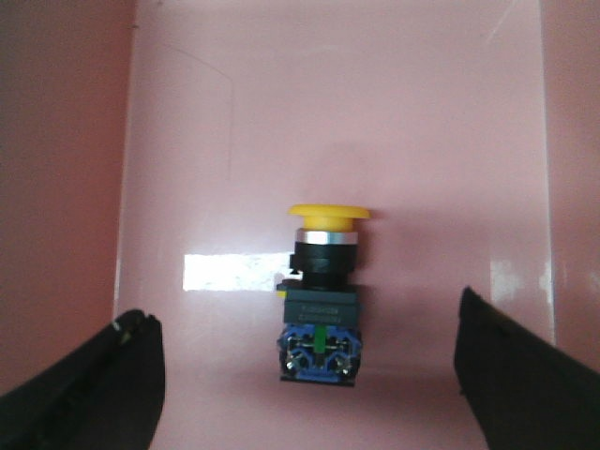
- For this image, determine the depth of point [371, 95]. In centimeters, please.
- ~24.7 centimeters.
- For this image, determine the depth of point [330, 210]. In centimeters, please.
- ~20.3 centimeters.
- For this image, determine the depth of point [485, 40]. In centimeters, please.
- ~24.4 centimeters.
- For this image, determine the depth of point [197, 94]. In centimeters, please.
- ~25.6 centimeters.
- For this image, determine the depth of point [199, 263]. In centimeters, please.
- ~24.5 centimeters.
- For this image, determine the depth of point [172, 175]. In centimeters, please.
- ~25.2 centimeters.
